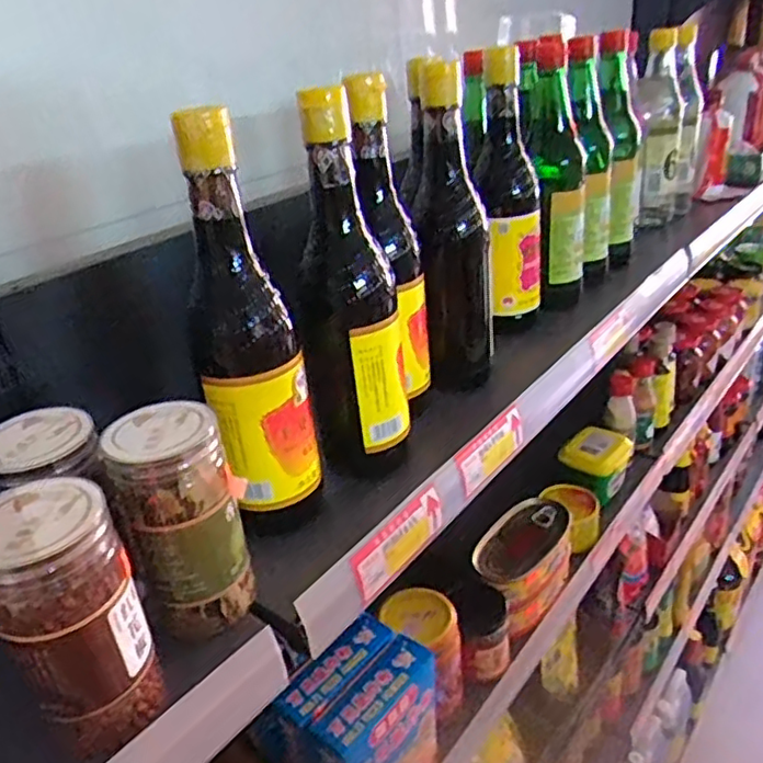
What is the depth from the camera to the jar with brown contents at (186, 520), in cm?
37.6
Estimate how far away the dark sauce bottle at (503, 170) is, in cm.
67.8
